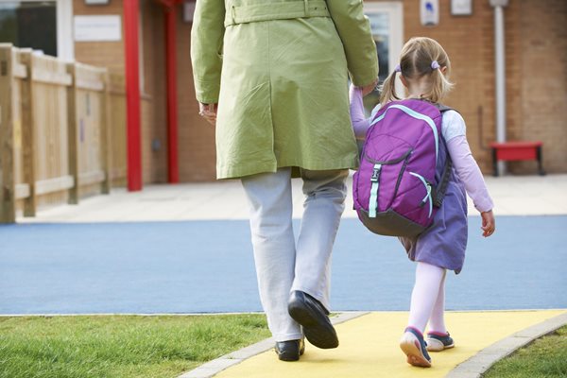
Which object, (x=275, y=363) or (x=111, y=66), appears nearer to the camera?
(x=275, y=363)

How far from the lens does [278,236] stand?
177 inches

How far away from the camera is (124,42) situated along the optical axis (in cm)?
1794

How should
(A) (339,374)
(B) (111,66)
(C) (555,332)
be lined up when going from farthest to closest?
(B) (111,66)
(C) (555,332)
(A) (339,374)

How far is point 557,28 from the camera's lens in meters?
18.9

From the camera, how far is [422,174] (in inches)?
167

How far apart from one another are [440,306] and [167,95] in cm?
1478

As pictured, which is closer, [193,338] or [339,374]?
[339,374]

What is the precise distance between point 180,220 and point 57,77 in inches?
111

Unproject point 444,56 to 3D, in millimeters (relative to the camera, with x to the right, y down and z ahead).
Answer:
(602, -496, 4543)

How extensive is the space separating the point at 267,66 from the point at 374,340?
1244 mm

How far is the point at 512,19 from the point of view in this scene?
18844 millimetres

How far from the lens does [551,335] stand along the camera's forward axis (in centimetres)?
489

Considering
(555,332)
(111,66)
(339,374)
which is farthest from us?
(111,66)

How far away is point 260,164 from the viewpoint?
4.41 metres

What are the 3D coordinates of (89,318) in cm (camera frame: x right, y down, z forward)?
(-92, 62, 579)

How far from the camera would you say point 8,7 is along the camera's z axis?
59.3 feet

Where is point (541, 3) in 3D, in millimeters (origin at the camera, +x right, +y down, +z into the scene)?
(4024, -2891, 18938)

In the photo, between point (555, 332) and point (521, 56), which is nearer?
point (555, 332)

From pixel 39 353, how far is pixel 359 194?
1330 millimetres

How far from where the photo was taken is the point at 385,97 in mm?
4555

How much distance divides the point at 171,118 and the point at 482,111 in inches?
191

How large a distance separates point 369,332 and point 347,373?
0.93 metres
